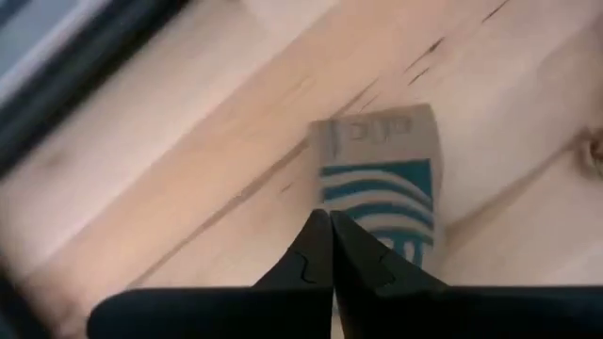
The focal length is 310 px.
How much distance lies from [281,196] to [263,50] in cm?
7.9

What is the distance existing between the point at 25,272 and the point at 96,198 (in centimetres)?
6.7

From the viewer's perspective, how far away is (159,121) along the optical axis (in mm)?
172

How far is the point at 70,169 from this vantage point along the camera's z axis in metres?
0.18

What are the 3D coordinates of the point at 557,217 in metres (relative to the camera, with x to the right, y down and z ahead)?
(0.128, 0.023, 0.152)

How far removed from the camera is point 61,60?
0.535 feet

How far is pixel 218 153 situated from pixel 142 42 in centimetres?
7.6

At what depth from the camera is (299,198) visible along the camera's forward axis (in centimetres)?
16.6

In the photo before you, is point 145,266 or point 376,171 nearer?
point 376,171

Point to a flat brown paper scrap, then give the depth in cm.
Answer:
(382,184), 14.0 cm

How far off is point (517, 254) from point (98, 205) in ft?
0.76

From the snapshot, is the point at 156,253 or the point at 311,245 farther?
the point at 156,253

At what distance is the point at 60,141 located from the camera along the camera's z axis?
17.8 cm

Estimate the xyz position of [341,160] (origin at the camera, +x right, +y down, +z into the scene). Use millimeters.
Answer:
(18, -6, 145)

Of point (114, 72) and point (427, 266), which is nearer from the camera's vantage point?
point (427, 266)

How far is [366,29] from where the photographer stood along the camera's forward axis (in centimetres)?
15.8

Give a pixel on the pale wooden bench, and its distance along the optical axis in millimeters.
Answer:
(188,161), 171 millimeters

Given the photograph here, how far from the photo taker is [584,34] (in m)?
0.15

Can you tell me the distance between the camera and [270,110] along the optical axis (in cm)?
16.5
